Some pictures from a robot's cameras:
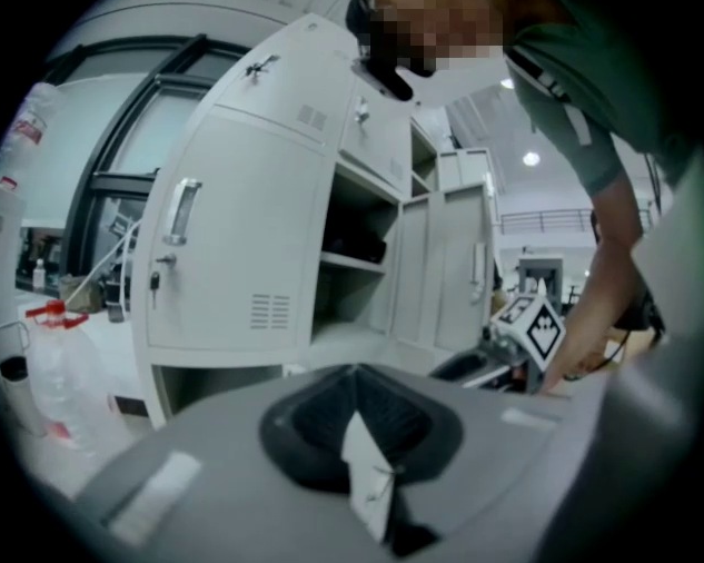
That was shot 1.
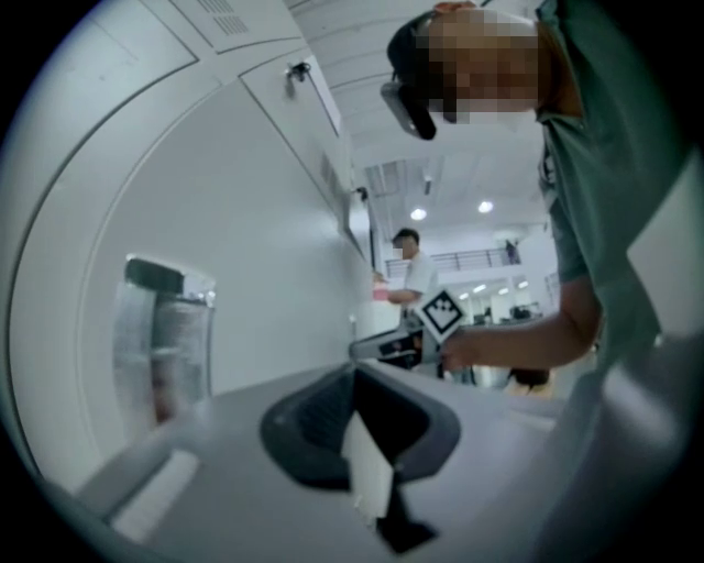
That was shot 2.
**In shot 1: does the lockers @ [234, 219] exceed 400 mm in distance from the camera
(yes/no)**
No.

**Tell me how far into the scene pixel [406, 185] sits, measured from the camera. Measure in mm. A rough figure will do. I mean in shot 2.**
4562 mm.

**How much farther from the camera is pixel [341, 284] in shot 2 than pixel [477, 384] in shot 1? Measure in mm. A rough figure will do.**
122 mm.

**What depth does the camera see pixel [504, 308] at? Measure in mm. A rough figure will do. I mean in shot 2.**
5069 mm.

